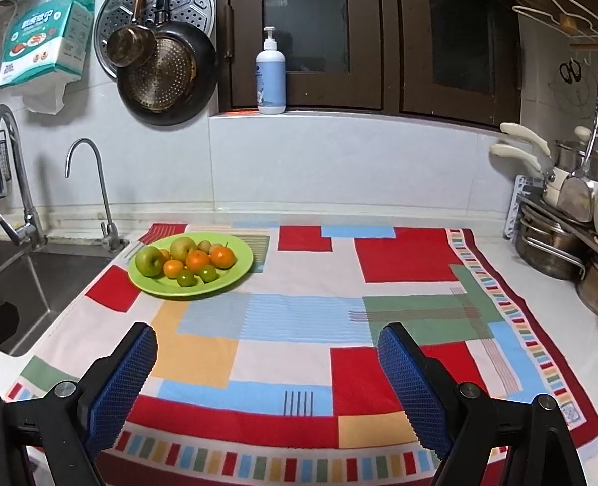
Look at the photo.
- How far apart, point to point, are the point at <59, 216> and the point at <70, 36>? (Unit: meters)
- Approximately 0.485 meters.
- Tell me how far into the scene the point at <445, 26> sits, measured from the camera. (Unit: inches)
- Approximately 21.3 inches.
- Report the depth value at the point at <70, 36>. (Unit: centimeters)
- Approximately 40.6 centimeters.
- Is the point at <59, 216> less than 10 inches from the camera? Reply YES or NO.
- NO.
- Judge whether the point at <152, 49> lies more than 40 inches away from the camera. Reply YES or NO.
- NO.
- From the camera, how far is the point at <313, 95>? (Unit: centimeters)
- Approximately 62.8 centimeters.
